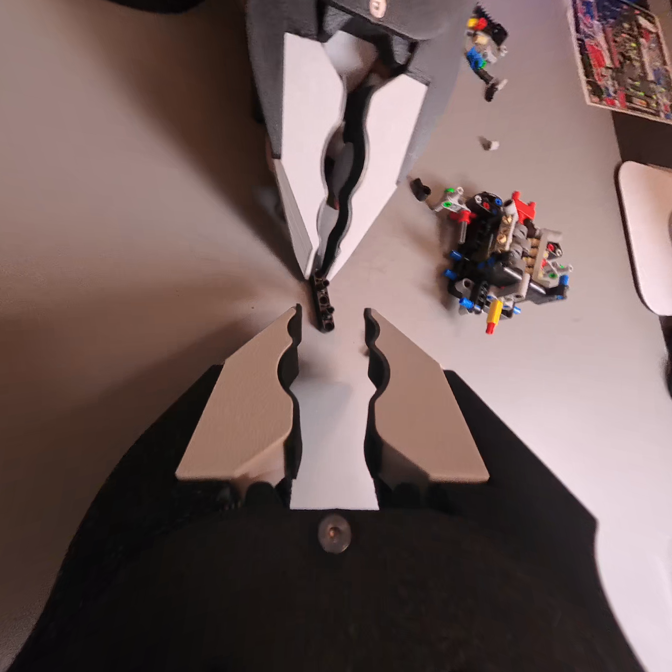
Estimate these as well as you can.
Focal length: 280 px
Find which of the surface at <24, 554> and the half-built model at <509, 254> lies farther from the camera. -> the half-built model at <509, 254>
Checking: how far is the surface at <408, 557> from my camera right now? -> 1.8 in
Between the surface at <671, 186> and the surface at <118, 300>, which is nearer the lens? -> the surface at <118, 300>
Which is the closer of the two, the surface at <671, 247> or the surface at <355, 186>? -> the surface at <355, 186>
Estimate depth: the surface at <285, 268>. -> 6.8 in
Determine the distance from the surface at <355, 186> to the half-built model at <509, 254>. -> 4.0 in
